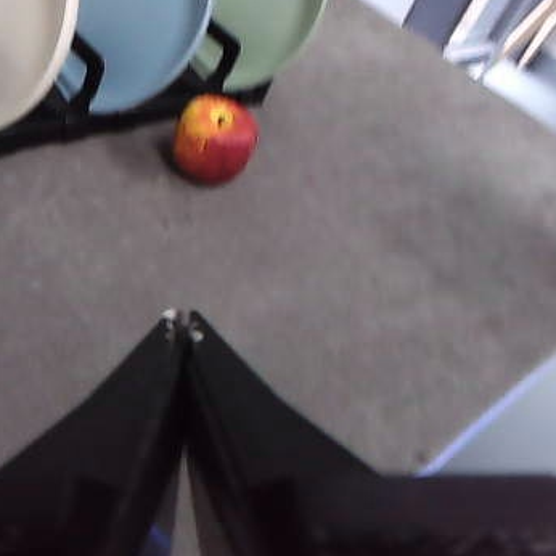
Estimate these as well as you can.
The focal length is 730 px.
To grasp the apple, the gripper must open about 6.6 centimeters.
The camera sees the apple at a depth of 60.2 centimeters.
